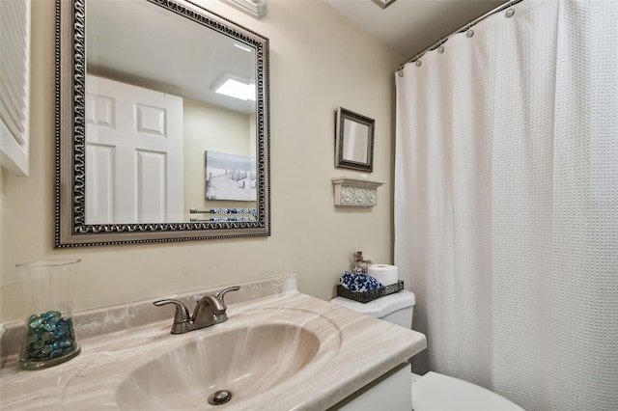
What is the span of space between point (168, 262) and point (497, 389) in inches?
55.6

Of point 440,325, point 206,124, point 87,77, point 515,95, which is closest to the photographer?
point 87,77

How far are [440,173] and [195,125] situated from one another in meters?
1.17

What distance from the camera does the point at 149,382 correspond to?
22.5 inches

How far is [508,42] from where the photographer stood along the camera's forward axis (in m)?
1.11

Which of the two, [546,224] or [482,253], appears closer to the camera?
[546,224]

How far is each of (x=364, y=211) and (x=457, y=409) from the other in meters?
0.88

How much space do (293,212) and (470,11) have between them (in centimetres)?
138

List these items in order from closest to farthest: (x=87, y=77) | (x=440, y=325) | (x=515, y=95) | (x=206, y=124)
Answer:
(x=87, y=77), (x=206, y=124), (x=515, y=95), (x=440, y=325)

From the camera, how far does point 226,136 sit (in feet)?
3.02

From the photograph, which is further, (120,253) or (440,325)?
(440,325)

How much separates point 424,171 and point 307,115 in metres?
0.73

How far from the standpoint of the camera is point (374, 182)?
1375 mm

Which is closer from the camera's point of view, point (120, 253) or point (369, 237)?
point (120, 253)

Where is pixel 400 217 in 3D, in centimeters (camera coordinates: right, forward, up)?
(53, 153, -7)

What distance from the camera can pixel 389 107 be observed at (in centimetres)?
161

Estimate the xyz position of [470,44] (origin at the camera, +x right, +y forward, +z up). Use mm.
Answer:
(766, 1234, 761)

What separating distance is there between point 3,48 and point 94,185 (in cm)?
33

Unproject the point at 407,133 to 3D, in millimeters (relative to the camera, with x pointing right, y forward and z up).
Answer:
(570, 1502, 414)

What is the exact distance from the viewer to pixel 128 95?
0.75 metres

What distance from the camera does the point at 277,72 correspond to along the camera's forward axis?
41.6 inches

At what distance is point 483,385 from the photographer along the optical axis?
46.3 inches

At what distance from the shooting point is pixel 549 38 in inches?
39.6
